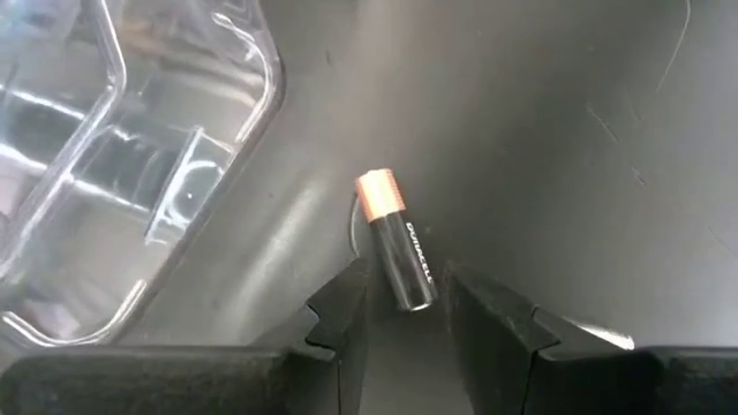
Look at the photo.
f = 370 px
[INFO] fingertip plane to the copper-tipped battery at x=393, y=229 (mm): 23
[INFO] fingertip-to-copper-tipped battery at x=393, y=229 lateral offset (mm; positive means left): 3
